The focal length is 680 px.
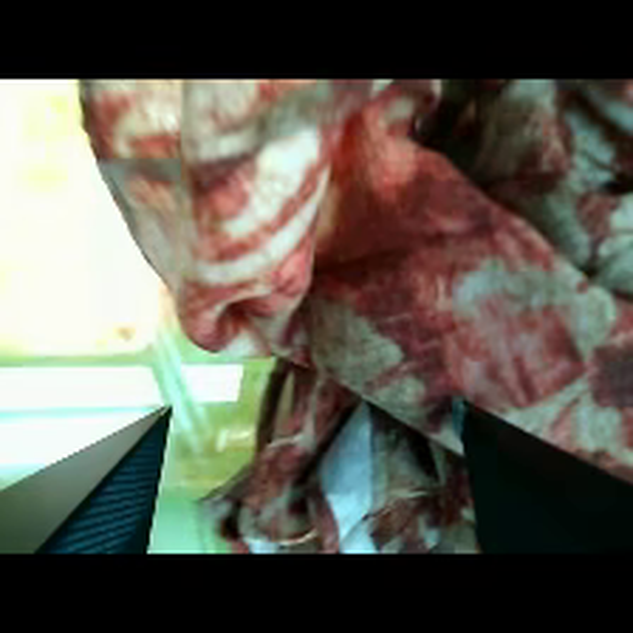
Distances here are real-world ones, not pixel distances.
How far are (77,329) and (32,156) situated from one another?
0.050 meters

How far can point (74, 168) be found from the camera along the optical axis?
175mm

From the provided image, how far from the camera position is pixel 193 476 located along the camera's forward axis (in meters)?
0.238

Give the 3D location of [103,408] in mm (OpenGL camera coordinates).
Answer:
(-60, -25, -210)

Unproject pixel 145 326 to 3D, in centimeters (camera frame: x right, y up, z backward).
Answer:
(-4.5, 0.0, -20.4)

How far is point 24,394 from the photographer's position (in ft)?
0.648

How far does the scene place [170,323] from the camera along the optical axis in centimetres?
20.7

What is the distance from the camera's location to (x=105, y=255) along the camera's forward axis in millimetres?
189

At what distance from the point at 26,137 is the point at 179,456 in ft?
0.374

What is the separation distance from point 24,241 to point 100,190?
2.4 cm

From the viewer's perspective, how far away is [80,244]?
184mm

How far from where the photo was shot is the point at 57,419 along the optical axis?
20.5 centimetres

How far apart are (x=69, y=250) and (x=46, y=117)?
3.5cm

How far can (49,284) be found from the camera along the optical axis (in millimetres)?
186

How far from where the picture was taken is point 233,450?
0.239m

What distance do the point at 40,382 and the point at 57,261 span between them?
3.8 cm

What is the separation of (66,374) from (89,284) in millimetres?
29

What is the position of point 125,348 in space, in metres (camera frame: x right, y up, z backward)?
(-0.051, -0.007, -0.205)
